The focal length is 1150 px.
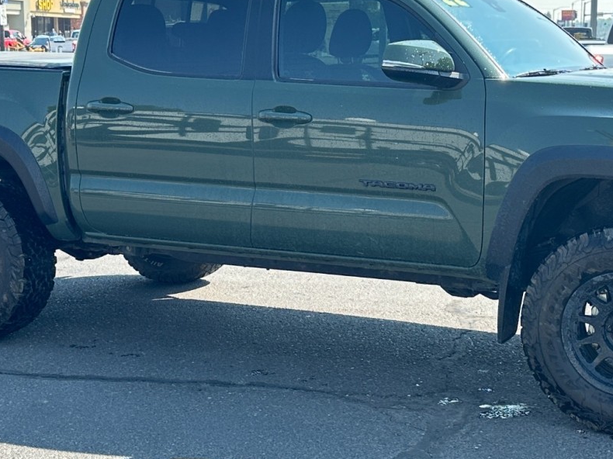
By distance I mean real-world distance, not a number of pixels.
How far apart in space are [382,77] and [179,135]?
1076 mm

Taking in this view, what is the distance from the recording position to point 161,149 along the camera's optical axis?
5.72m

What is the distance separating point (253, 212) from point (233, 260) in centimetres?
37

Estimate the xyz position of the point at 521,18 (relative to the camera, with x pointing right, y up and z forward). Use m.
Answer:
(1.10, 1.08, 5.83)

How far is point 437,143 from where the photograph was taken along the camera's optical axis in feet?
16.4

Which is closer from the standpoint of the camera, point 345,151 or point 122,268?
point 345,151

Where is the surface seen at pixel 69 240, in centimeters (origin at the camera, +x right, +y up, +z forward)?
(-124, -6, 619)

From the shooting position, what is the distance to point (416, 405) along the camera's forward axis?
5217mm

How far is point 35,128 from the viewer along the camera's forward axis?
19.8 feet

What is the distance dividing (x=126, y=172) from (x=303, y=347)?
1333 mm

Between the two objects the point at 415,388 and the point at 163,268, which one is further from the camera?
the point at 163,268

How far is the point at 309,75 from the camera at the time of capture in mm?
5405

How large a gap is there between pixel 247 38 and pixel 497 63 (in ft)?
4.17

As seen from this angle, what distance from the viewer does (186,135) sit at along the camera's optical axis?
564 centimetres

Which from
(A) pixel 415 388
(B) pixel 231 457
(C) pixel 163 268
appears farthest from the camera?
(C) pixel 163 268

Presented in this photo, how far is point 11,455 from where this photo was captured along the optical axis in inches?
186

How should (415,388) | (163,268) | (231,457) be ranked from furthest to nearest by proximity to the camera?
(163,268) → (415,388) → (231,457)

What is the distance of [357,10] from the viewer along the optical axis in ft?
17.7

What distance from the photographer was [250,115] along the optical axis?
5.46 meters

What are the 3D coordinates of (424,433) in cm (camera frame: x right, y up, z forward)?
(49, -86, 485)

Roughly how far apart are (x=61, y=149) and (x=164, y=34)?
0.79 metres

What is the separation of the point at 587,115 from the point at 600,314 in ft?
2.75
